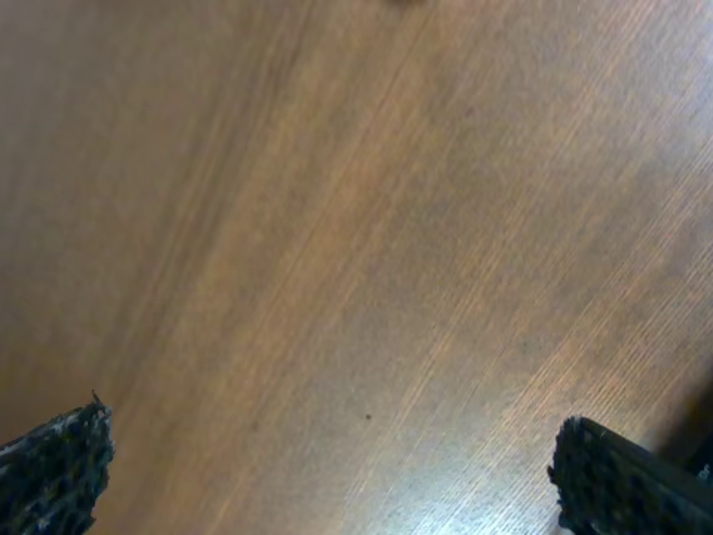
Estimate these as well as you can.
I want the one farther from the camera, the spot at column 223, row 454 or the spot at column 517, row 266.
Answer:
spot at column 223, row 454
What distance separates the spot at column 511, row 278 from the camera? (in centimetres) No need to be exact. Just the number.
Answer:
29
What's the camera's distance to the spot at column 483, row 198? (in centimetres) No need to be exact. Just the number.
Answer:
29
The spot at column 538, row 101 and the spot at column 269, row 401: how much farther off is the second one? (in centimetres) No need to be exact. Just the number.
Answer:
6
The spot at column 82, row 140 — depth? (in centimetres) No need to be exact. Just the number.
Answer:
34
